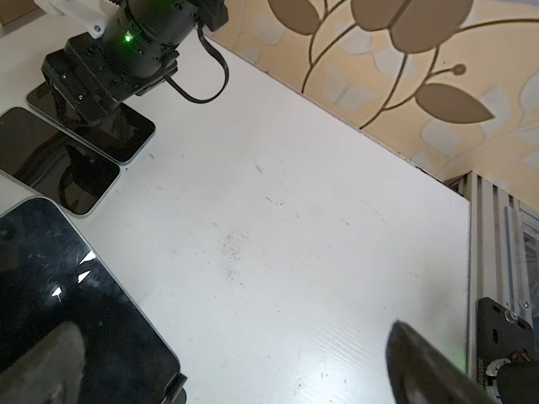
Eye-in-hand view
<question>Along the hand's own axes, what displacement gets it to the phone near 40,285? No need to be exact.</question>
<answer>left: 0.11 m, down: 0.05 m and forward: 0.07 m</answer>
